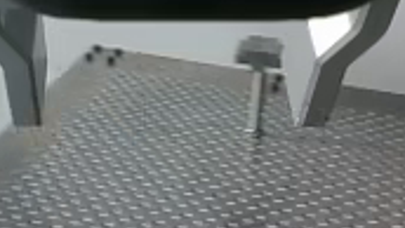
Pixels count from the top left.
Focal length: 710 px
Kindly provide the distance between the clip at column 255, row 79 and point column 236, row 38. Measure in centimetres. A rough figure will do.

67 cm

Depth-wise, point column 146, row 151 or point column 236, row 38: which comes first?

point column 146, row 151

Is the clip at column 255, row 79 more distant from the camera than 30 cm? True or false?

true

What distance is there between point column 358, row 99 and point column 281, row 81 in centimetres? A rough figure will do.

9 cm

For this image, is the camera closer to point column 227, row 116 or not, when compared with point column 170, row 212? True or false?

false

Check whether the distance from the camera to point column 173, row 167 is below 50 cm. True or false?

false

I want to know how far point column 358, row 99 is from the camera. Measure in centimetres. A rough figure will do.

87 cm

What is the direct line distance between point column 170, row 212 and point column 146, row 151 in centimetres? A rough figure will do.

10 cm

